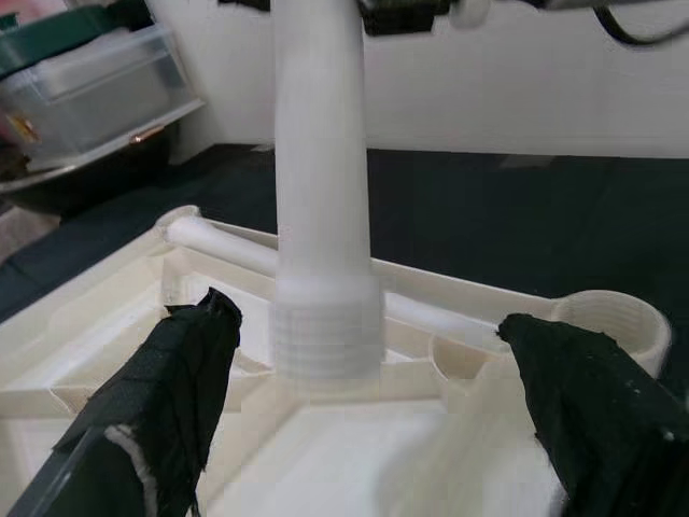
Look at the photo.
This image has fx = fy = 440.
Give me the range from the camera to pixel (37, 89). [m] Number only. 0.672
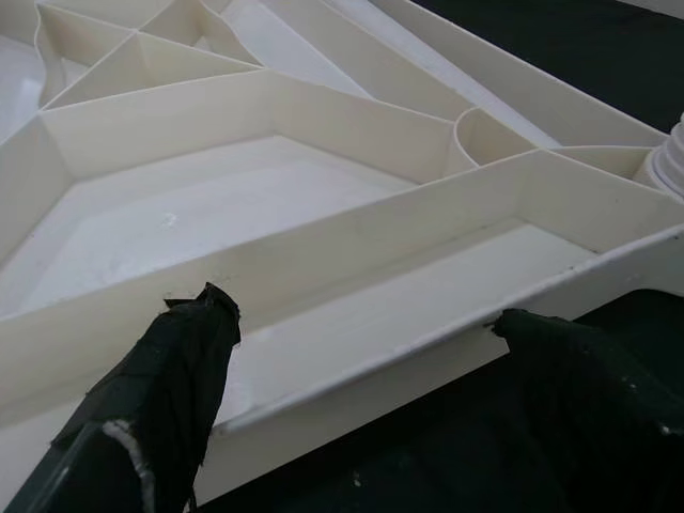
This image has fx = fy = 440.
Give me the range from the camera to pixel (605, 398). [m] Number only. 0.068
